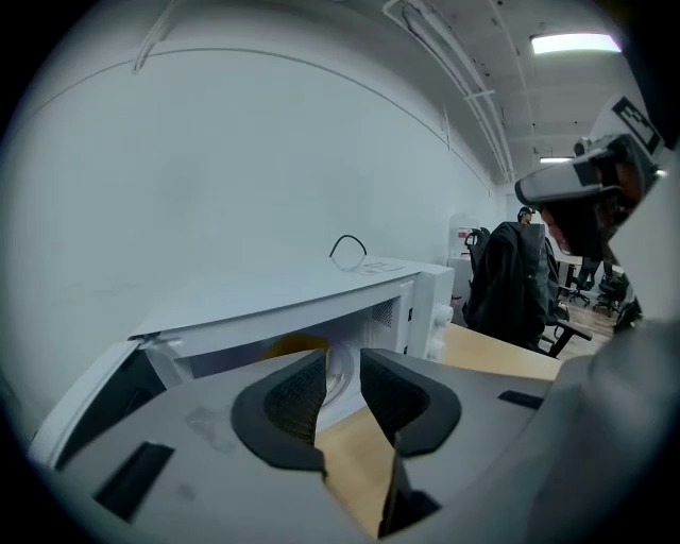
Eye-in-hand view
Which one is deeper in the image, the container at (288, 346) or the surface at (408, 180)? the surface at (408, 180)
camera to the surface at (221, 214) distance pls ~19.6 inches
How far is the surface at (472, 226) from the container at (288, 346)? ~71.0 inches
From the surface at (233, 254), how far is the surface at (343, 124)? ~33.7 inches
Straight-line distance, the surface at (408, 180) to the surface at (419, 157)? ~11.8 inches
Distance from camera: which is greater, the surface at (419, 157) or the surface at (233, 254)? the surface at (419, 157)
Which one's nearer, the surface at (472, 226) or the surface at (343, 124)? the surface at (343, 124)
